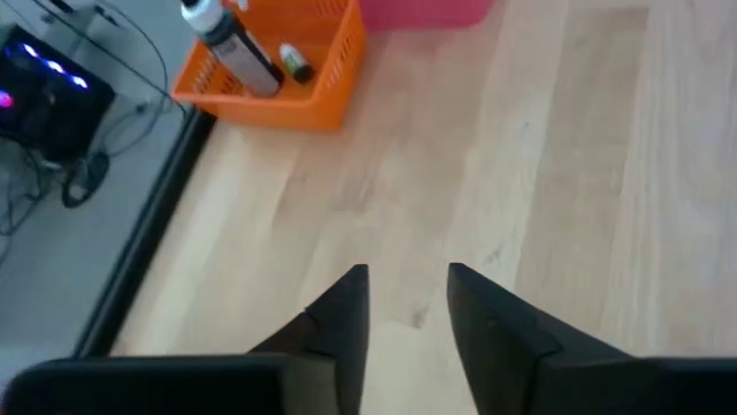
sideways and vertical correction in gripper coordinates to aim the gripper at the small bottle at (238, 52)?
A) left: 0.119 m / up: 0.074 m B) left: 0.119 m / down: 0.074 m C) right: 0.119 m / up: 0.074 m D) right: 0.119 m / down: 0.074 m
A) left: 0.119 m / up: 0.074 m
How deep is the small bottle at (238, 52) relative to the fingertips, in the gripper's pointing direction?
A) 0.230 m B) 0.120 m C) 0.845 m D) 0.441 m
A) 0.230 m
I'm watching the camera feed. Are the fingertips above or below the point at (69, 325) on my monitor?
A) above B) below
A) above
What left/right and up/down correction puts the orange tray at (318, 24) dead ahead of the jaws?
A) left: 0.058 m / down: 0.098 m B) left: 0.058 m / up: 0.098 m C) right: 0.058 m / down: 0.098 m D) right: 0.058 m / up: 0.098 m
B) left: 0.058 m / up: 0.098 m
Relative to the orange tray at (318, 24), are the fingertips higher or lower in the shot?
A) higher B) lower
B) lower
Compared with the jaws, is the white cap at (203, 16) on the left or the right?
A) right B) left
B) left
